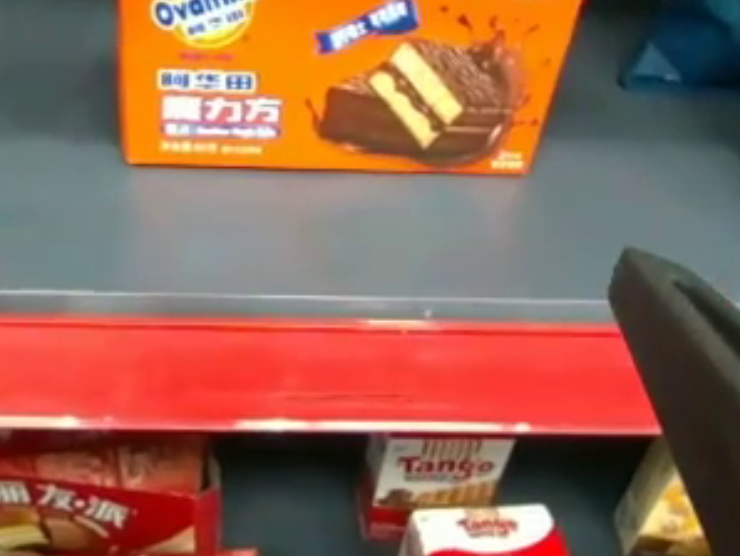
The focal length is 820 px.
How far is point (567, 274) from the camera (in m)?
0.308
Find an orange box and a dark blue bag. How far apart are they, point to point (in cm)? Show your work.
Orange box: at (348, 28), depth ≈ 32.6 cm
Dark blue bag: at (726, 31), depth ≈ 40.7 cm
Offset across the image ≈ 20.1 cm
Depth offset = 40.7 - 32.6 = 8.1 cm
Distance = √(offset across the image² + depth offset²) = √(20.1² + 8.1²) = 21.7 cm
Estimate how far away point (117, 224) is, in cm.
32.6
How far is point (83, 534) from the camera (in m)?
0.608
